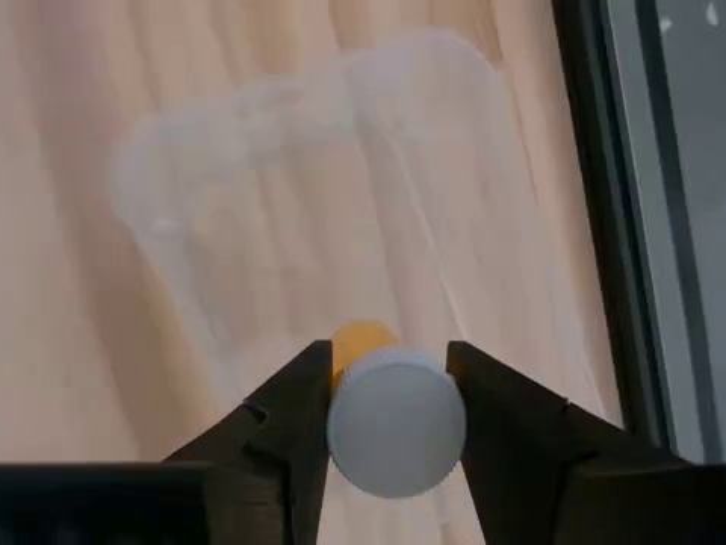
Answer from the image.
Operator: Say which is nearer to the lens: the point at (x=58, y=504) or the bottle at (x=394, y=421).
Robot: Closer: the point at (x=58, y=504)
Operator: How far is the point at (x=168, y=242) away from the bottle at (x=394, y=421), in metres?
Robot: Close to 0.174 metres.
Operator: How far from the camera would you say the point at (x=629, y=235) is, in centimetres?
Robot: The camera is 28.9 centimetres from the point at (x=629, y=235).
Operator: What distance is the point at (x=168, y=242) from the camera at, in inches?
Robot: 9.0 inches from the camera.
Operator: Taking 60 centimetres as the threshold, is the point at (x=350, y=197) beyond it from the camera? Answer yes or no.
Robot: no
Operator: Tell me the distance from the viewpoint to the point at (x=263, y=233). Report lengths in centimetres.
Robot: I'd estimate 24.1 centimetres.
